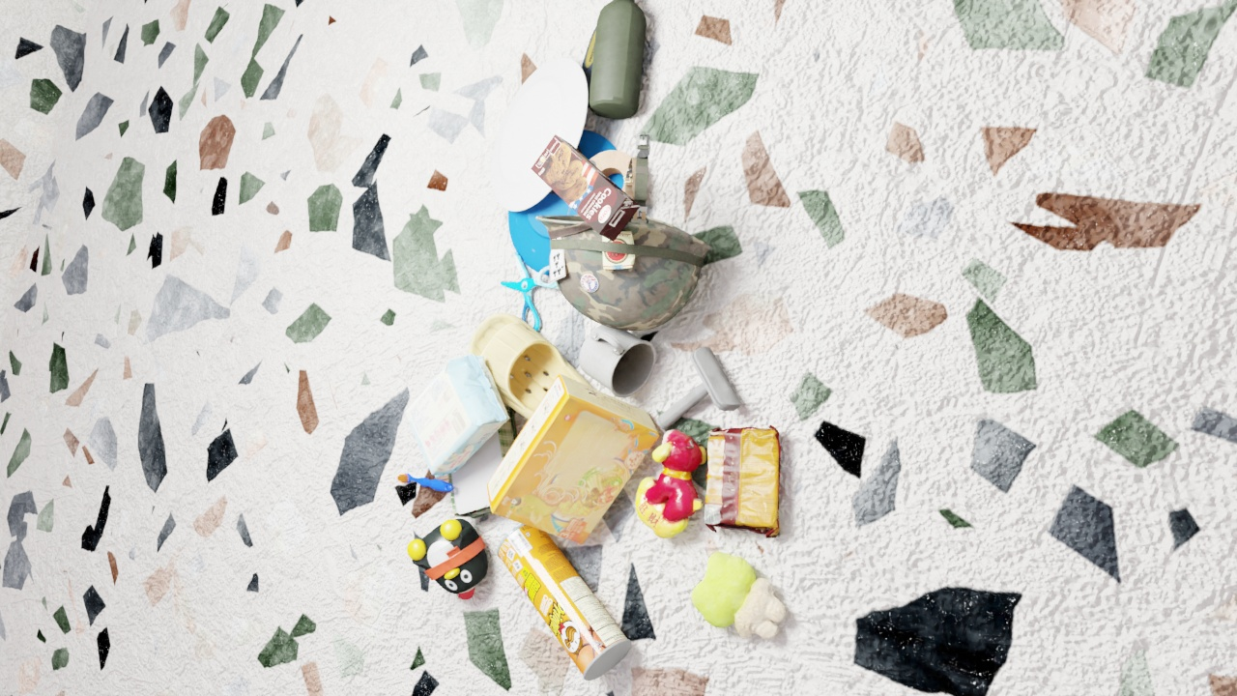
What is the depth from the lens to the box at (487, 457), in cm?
133.2
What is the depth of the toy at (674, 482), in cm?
112.8
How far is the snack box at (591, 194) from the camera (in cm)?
103.7
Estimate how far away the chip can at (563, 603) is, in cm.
119.4
